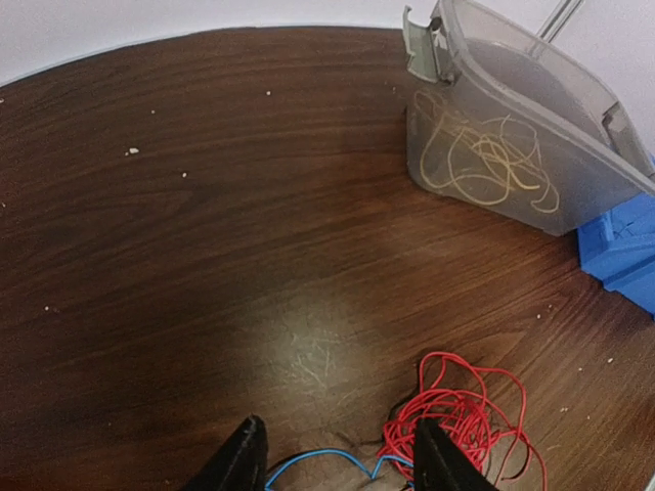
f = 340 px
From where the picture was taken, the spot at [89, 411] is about 16.1 cm away.
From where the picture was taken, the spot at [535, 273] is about 29.5 cm away.
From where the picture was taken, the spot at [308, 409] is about 20.0 cm away.
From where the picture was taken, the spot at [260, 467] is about 8.3 cm away.
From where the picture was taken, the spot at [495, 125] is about 20.8 cm away.
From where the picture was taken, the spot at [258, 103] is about 29.5 cm away.
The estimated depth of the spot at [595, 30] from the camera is 46.2 cm.
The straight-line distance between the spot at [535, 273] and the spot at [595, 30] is 61.1 cm.
